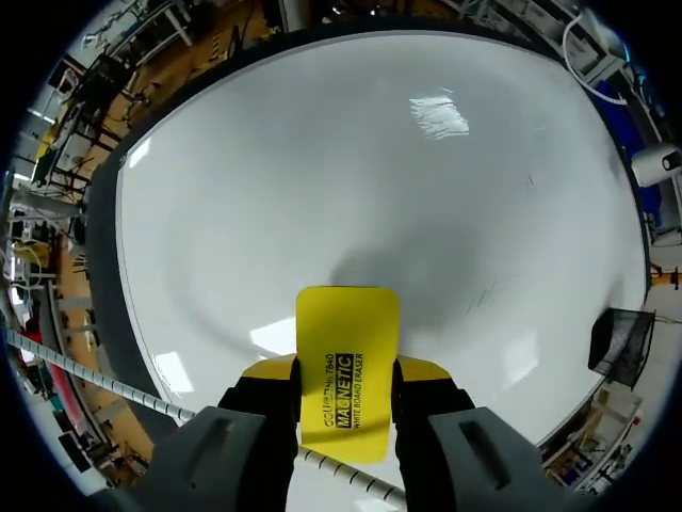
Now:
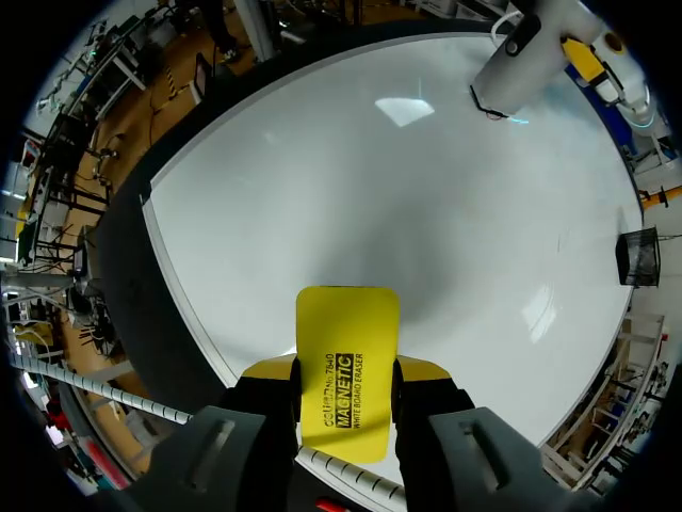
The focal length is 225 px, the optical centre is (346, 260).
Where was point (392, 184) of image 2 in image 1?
[257, 184]
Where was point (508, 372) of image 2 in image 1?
hidden
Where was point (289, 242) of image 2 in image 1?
[176, 223]
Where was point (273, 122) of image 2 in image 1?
[203, 118]
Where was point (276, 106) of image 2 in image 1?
[212, 103]
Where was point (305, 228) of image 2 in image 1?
[187, 214]
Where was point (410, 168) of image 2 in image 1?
[281, 169]
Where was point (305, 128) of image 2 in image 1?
[218, 126]
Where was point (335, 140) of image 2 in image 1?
[232, 138]
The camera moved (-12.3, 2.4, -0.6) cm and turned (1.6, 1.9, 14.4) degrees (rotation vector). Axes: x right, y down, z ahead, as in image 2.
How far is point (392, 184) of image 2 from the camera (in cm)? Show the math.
Same point in image 1: (257, 184)
Lens distortion: too large to triangulate
Depth ≈ 16.5 cm
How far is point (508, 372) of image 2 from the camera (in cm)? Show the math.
Same point in image 1: hidden, so can't triangulate
Depth ≈ 15.2 cm
